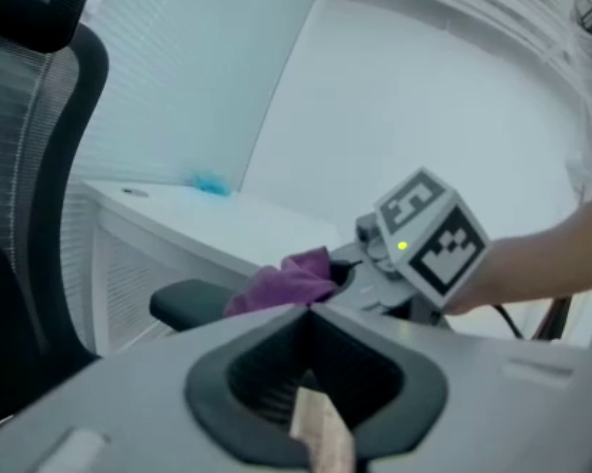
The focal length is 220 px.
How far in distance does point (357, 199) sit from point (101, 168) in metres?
1.344

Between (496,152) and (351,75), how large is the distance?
1344 mm

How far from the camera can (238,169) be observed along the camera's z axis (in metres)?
1.246

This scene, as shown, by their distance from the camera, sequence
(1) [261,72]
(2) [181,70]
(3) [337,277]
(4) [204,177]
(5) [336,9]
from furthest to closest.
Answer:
1. (5) [336,9]
2. (1) [261,72]
3. (4) [204,177]
4. (2) [181,70]
5. (3) [337,277]

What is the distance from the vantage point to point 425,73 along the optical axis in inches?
49.10

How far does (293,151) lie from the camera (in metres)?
1.382

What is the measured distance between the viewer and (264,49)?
876mm

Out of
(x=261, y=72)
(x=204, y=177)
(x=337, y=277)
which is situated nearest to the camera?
(x=337, y=277)

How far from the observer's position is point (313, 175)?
1397mm

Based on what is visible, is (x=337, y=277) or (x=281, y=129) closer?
(x=337, y=277)

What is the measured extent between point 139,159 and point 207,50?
0.451m

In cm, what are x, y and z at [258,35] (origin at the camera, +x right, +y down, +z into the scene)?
(-18.9, -96.4, 76.2)

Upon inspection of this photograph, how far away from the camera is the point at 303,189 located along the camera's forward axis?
1412 millimetres

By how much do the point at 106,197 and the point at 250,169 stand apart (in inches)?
44.21

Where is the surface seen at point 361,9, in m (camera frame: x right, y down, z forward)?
(0.590, -1.958, 1.210)

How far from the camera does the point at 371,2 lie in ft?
3.903

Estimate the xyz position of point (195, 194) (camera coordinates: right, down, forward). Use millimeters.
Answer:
(-364, -145, 729)

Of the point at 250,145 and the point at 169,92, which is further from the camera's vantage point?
the point at 250,145

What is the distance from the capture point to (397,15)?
1187mm

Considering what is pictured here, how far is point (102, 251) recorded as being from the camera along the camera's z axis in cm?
42.1

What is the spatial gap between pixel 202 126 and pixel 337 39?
1423mm

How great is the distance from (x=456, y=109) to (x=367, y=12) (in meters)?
1.167

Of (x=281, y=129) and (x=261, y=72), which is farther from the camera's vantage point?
(x=281, y=129)
